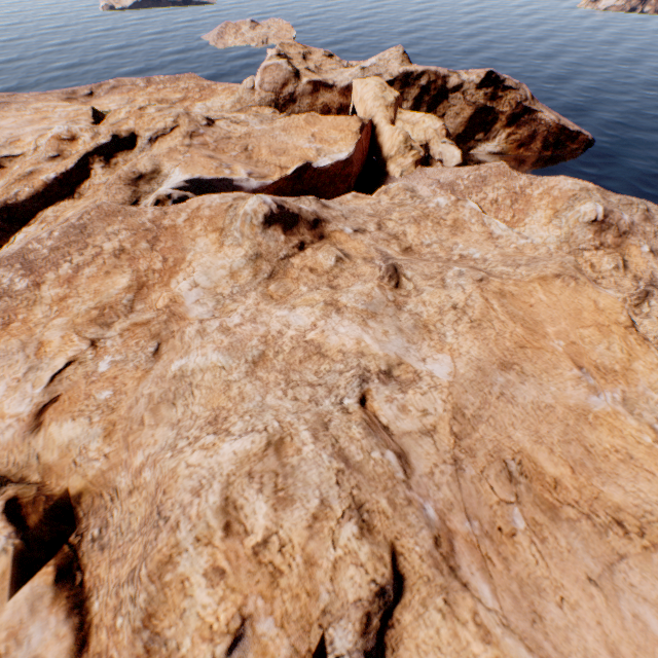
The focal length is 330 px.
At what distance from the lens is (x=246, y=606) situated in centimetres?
855

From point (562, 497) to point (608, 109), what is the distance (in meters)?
84.5

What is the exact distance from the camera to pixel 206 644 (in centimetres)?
825

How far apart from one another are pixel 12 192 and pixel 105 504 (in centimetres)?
2851

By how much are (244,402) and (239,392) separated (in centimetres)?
75

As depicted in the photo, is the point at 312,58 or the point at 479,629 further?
the point at 312,58

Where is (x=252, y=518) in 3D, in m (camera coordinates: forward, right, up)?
(9.73, -2.27, -5.61)

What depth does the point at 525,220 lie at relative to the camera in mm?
30062

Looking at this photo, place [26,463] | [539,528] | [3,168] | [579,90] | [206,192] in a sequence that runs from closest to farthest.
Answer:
[539,528] < [26,463] < [206,192] < [3,168] < [579,90]

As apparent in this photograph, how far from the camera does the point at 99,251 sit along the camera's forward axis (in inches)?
779

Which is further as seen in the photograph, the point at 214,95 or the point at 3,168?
the point at 214,95

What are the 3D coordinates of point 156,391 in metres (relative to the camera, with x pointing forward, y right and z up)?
(14.88, -7.79, -2.81)

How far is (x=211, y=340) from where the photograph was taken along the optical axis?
16656 mm

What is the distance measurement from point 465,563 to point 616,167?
208ft

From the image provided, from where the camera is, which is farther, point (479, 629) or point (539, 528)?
point (539, 528)

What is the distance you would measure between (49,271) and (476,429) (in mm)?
23331

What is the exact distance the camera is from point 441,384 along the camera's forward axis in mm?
14055

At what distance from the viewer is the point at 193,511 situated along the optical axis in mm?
9734

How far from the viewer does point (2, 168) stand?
29859 mm

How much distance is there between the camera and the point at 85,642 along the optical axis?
9.19m

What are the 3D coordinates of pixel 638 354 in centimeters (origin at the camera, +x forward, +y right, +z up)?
(1477, 1391, -113)

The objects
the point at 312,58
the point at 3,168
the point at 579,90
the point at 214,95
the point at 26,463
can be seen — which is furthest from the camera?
the point at 579,90

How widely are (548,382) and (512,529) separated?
20.6ft
